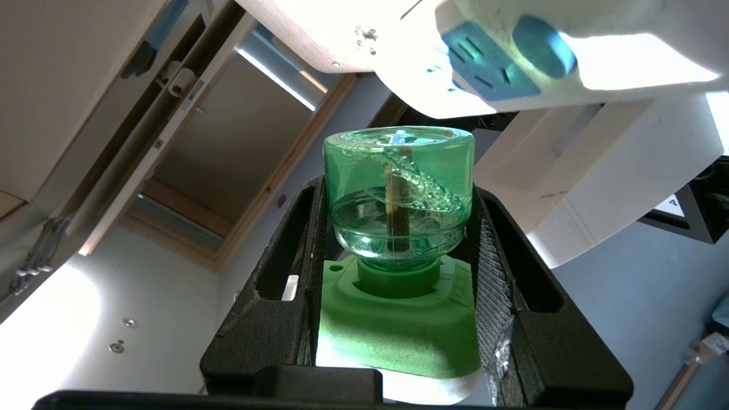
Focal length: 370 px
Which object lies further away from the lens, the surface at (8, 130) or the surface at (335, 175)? The surface at (8, 130)
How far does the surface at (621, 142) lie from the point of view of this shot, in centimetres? 33.8 cm
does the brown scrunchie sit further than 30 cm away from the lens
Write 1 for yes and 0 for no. Not found
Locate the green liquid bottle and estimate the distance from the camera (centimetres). (398, 183), 10.7 cm
